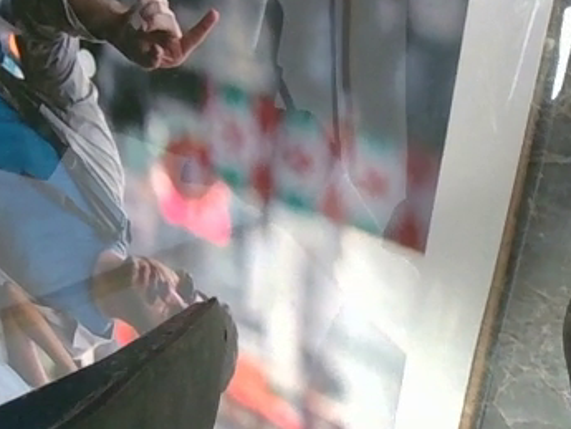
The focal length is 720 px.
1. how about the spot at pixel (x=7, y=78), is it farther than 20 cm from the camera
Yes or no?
yes
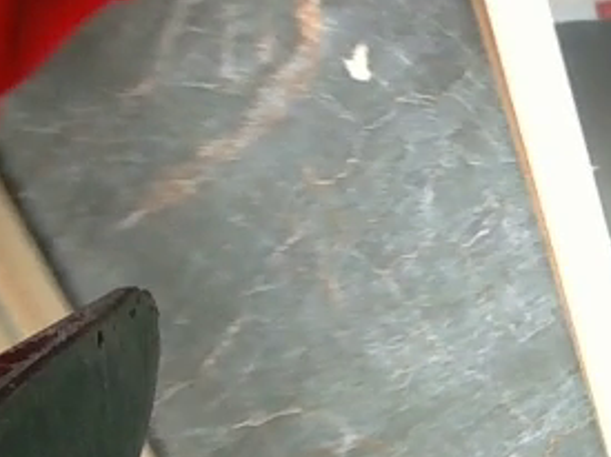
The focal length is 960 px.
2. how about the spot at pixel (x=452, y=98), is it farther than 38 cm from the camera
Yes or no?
no
